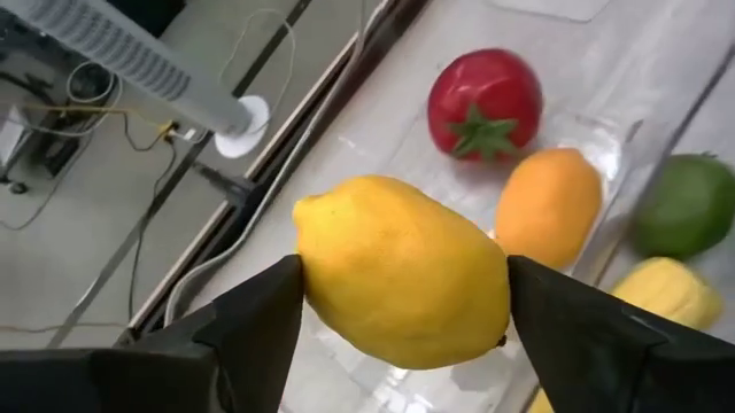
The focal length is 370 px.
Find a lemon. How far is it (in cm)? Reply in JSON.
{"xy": [407, 267], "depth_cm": 9.1}
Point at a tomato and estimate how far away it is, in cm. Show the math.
Position in the image: (486, 99)
Endpoints: (428, 104), (542, 104)
Apparent size = 542 - 428 = 114 px
True size: about 6.4 cm
Depth = focal length * true size / apparent size = 370 * 6.4 / 114 = 20.8 cm
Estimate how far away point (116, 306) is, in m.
1.726
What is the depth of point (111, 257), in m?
1.869
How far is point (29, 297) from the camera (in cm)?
206.6
